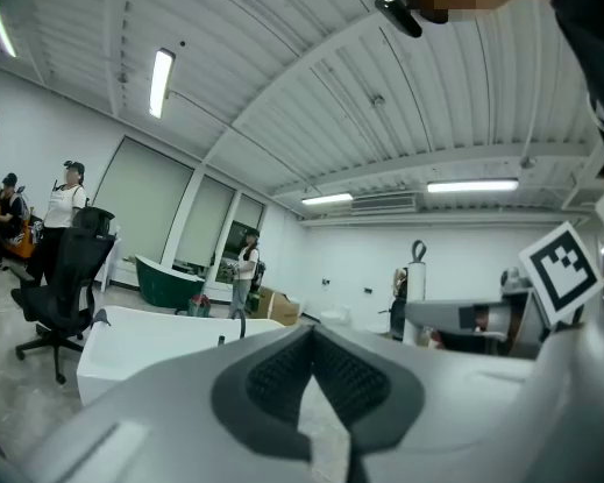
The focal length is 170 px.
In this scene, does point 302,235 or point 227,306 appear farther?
point 302,235

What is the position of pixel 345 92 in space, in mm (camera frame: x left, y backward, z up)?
(-419, -1384, 1472)

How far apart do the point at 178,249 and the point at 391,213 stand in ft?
13.726

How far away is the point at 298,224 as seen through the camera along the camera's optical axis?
497.9cm

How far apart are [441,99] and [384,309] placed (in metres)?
3.403

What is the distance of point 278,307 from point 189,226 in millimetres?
2355

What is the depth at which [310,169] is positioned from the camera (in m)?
2.951

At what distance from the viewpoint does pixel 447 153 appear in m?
1.600

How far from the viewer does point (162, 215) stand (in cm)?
275.5

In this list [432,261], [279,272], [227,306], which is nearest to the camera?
[432,261]

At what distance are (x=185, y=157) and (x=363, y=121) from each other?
3214mm

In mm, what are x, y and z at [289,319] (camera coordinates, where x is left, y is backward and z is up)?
(255, -3290, -1540)

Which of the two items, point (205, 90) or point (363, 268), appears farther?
point (363, 268)

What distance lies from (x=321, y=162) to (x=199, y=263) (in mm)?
3056

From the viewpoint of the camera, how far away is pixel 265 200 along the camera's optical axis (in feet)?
13.925

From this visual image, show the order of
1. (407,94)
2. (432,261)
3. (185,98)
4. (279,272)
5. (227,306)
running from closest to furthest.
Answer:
(407,94), (185,98), (432,261), (227,306), (279,272)

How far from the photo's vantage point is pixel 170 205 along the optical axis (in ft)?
9.338

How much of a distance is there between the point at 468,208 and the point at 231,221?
4.817 m

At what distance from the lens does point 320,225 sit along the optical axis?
15.003 feet

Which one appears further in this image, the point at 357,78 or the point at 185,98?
the point at 185,98

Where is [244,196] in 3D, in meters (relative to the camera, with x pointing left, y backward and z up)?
(1.341, -3.938, 1.064)

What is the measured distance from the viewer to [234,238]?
3813 mm

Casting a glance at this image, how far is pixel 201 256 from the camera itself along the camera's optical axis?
333.8cm
